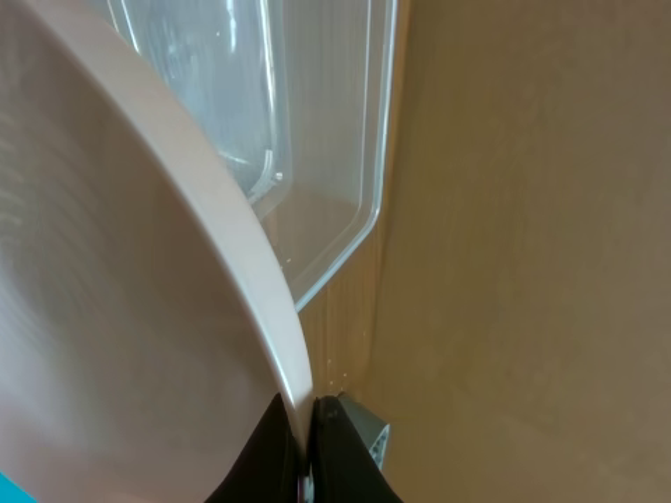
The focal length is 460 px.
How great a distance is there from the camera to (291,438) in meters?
0.073

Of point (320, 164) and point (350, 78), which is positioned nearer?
point (350, 78)

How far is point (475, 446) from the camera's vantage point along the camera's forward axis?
0.890 meters

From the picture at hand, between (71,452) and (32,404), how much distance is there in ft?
0.068

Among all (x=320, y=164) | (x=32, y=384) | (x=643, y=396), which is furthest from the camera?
(x=643, y=396)

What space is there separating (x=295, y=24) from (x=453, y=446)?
87.2cm

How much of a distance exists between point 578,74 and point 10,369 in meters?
0.519

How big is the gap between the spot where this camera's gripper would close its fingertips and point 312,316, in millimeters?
522

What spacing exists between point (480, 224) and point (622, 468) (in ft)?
1.441

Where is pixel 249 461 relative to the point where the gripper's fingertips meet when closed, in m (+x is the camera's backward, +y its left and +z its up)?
(0.032, 0.005, 0.004)

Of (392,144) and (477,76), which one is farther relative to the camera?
(392,144)

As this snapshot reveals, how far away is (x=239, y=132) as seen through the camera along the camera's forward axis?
1.157 feet

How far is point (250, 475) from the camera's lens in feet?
0.196

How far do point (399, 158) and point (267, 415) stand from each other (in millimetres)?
591

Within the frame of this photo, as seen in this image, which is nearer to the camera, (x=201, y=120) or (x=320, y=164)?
(x=201, y=120)

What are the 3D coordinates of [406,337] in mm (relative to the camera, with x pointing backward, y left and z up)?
(-840, -127, -157)

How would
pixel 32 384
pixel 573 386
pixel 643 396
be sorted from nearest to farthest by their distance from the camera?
pixel 32 384 < pixel 643 396 < pixel 573 386

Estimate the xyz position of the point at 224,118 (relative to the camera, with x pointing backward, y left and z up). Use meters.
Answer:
(-0.332, 0.083, 0.099)

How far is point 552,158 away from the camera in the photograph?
0.520 meters

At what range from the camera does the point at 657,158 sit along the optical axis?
46.2 cm

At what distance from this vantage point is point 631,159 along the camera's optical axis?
1.560ft

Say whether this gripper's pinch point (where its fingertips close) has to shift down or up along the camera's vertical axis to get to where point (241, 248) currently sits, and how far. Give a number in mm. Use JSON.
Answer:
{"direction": "up", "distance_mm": 35}

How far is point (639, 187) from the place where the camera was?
485 millimetres

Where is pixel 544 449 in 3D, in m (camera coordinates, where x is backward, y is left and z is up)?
(-0.780, -0.350, -0.333)

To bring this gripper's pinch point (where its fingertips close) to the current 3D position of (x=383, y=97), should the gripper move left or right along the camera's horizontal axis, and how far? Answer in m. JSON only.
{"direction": "right", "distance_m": 0.040}

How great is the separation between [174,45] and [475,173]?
41.6 cm

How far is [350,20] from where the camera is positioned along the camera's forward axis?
29.1cm
